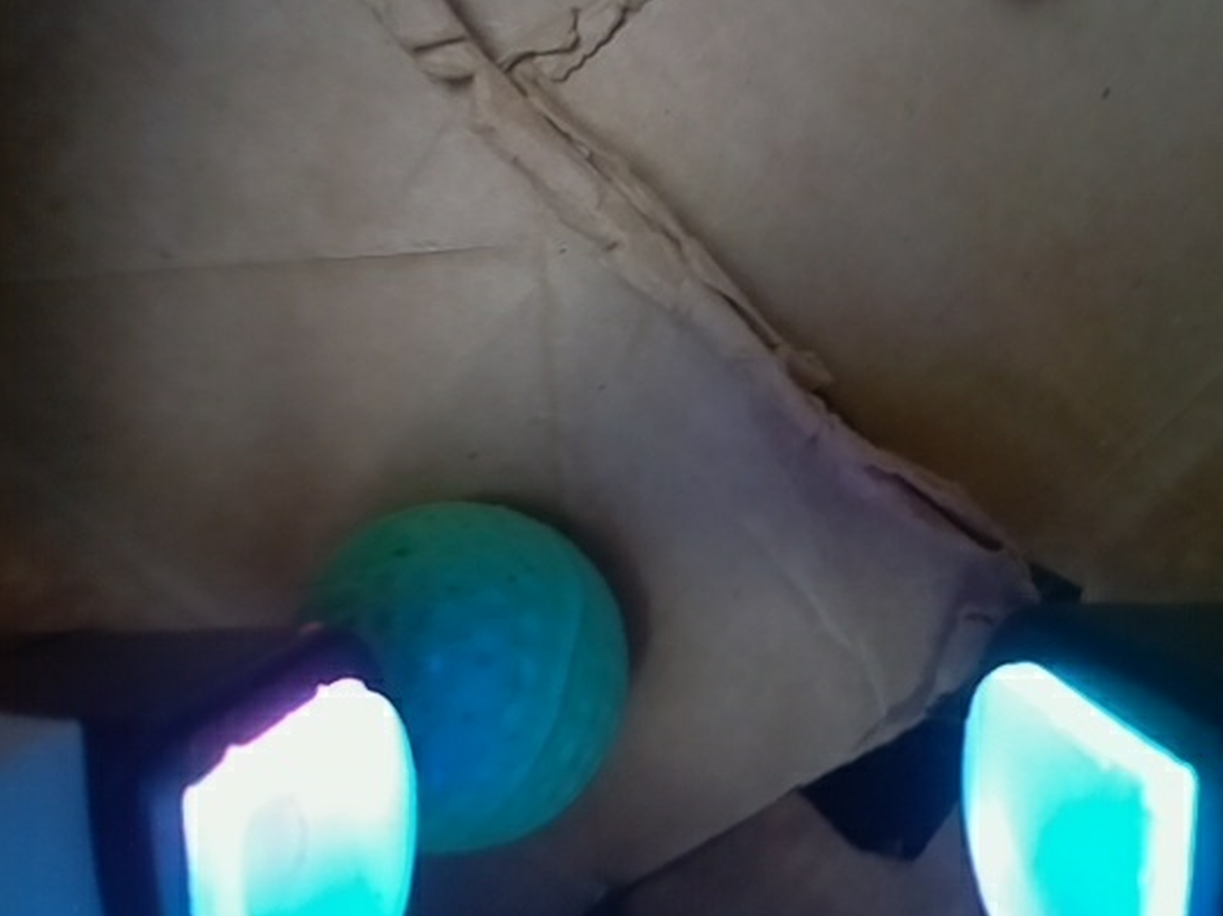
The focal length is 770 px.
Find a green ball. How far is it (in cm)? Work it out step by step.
Position in the image: (505, 703)
Edges: (399, 704), (610, 597)
Size in pixels = √((610 - 399)² + (704 - 597)²) = 237 px
Physical size ≈ 2.8 cm
Depth = focal length × physical size / size in pixels = 770 × 2.8 / 237 = 9.1 cm
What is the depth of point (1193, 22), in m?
0.090
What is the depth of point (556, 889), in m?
0.128
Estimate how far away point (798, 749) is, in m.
0.119
